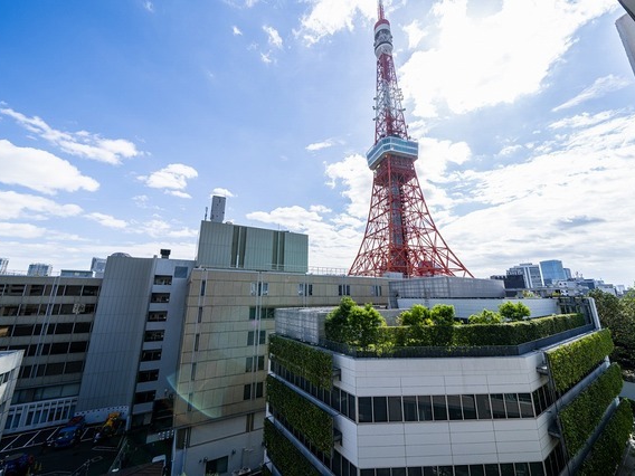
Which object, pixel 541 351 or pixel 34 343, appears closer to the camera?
pixel 541 351

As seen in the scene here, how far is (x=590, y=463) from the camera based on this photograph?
48.2 ft

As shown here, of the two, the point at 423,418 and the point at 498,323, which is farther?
the point at 498,323

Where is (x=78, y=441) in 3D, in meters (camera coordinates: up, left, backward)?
(-19.82, 23.16, -26.54)

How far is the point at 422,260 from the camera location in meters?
42.7

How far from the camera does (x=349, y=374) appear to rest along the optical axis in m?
13.5

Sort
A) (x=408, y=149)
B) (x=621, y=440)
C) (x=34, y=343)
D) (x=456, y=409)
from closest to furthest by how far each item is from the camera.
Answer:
(x=456, y=409)
(x=621, y=440)
(x=34, y=343)
(x=408, y=149)

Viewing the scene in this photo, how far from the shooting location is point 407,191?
4866cm

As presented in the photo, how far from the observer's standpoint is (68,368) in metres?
31.0

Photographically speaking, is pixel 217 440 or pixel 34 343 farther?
pixel 34 343

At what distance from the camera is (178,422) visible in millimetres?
21000

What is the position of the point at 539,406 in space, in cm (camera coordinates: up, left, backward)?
(-823, -1090, -1286)

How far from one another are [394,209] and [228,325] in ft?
111

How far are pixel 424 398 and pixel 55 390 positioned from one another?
130ft

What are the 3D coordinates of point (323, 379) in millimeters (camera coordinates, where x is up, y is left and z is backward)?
(-7760, -367, -14691)

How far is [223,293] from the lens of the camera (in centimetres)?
2403

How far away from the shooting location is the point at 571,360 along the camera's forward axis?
15.4 meters

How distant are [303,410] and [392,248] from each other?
31.4 meters

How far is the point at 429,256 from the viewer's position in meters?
43.2

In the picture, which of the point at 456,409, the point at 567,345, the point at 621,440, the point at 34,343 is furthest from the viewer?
the point at 34,343

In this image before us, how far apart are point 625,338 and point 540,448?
32.5 meters

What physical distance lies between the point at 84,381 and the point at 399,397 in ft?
116

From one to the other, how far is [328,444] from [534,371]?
11.1 meters
